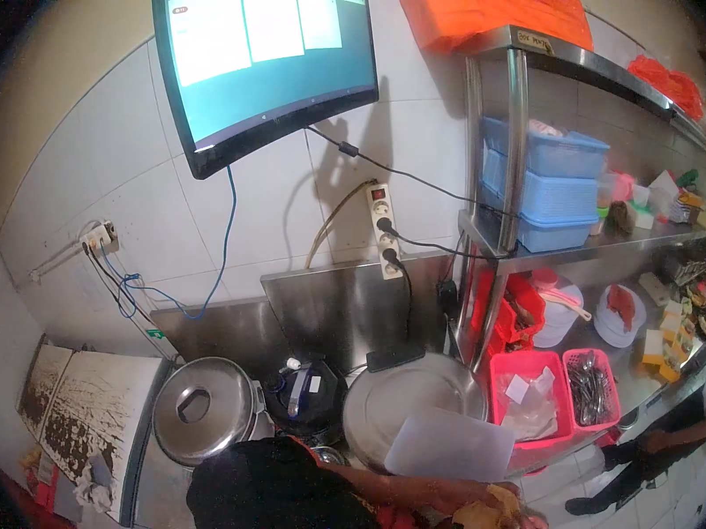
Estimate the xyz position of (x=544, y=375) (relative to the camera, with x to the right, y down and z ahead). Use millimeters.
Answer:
(617, 355, 659)

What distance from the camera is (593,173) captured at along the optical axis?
1.242ft

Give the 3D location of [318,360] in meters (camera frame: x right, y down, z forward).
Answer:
(-0.123, 0.335, 0.905)

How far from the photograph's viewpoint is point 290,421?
75.8cm

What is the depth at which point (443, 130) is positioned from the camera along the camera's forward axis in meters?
0.590

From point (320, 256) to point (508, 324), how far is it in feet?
1.925

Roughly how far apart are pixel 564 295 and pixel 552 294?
47 millimetres

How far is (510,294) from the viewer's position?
843 millimetres

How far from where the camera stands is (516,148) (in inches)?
15.26

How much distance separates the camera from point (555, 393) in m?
0.582

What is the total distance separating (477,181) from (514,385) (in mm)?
616

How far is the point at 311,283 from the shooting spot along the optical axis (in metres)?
1.109

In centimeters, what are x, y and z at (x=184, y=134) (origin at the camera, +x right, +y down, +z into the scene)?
(-15.0, -11.6, 18.5)

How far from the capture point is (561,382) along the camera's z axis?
55.3 cm

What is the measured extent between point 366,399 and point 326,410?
239 millimetres

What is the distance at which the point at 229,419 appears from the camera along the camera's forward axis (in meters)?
0.721
